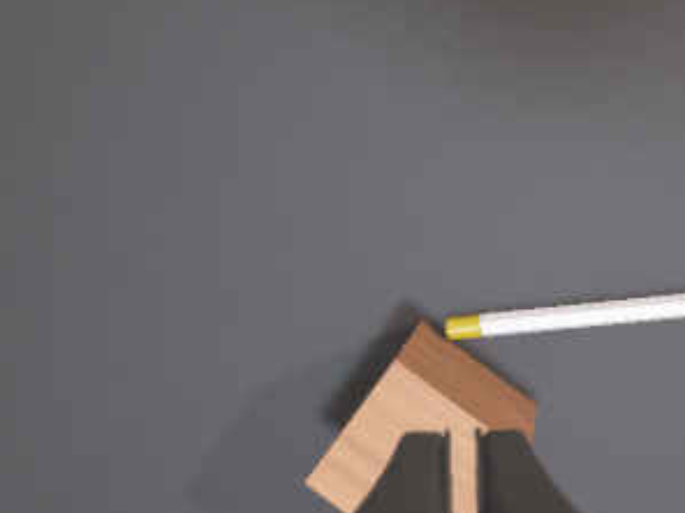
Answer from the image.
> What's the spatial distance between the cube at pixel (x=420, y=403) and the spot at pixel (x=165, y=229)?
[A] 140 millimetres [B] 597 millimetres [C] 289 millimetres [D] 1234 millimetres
[A]
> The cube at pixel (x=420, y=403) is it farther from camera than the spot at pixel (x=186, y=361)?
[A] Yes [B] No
[B]
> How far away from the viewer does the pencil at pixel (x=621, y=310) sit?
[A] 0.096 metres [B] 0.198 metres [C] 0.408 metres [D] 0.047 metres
[C]
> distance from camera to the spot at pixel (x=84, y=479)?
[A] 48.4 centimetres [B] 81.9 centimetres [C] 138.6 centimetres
[A]
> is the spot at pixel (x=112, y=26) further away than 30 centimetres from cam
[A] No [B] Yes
[B]
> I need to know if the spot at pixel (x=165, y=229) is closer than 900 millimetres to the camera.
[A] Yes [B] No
[A]
